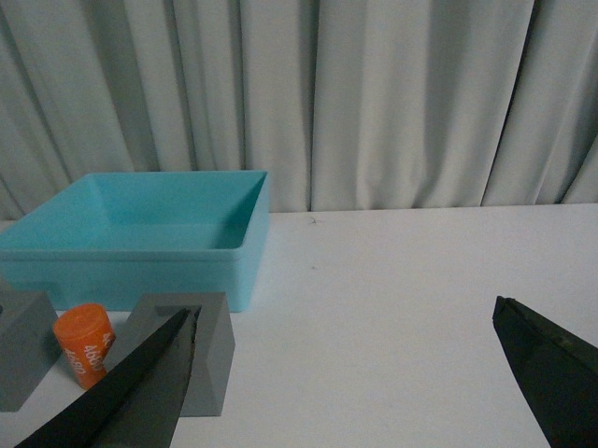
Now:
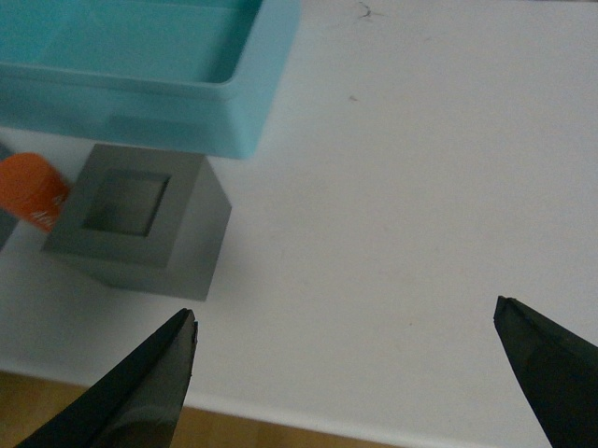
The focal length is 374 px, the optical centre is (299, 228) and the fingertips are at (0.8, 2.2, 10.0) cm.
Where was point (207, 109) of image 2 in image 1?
[221, 269]
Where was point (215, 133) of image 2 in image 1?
[224, 289]
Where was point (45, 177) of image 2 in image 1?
[102, 318]
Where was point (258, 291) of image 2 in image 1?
[264, 401]
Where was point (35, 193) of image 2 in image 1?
[93, 329]
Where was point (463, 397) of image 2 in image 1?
out of view
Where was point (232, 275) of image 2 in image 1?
[241, 392]
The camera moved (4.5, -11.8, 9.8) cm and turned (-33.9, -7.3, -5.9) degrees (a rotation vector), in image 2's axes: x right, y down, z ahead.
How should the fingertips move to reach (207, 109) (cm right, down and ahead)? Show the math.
Same point in image 1: (221, 269)
Lens distortion: small
Without the rotation = (221, 269) rotated by (33.9, 7.3, 5.9) degrees = (273, 27)
Shift in y = 27 - 109 = -82 px
Pixels from centre = 27 - 228 = -201 px
Depth = (focal length × move down - pixels from centre × move ahead) / shift = (374 × (-11.8) - (-201) × 9.8) / (-82) = (-4413.2 - (-1969.8)) / (-82) = -2443.4 / (-82) = 29.8 cm
Right of the camera = (x - centre x) × depth / focal length = (207 - 299) × 29.8 / 374 = -7.3 cm
Down from the camera = (y - centre y) × depth / focal length = (109 - 228) × 29.8 / 374 = -9.5 cm
From the fingertips = (right, down, depth) - fingertips = (-7.3, -9.5, 29.8) - (0.8, 2.2, 10.0) = (-8.1, -11.7, 19.8) cm
Is that point where the fingertips would close? no
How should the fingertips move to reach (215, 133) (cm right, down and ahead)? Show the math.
Same point in image 1: (224, 289)
Lens distortion: small
Without the rotation = (224, 289) rotated by (33.9, 7.3, 5.9) degrees = (275, 51)
Shift in y = 51 - 133 = -82 px
Pixels from centre = 51 - 228 = -177 px
Depth = (focal length × move down - pixels from centre × move ahead) / shift = (374 × (-11.8) - (-177) × 9.8) / (-82) = (-4413.2 - (-1734.6)) / (-82) = -2678.6 / (-82) = 32.7 cm
Right of the camera = (x - centre x) × depth / focal length = (215 - 299) × 32.7 / 374 = -7.3 cm
Down from the camera = (y - centre y) × depth / focal length = (133 - 228) × 32.7 / 374 = -8.3 cm
From the fingertips = (right, down, depth) - fingertips = (-7.3, -8.3, 32.7) - (0.8, 2.2, 10.0) = (-8.1, -10.5, 22.7) cm
Is that point where the fingertips would close? no
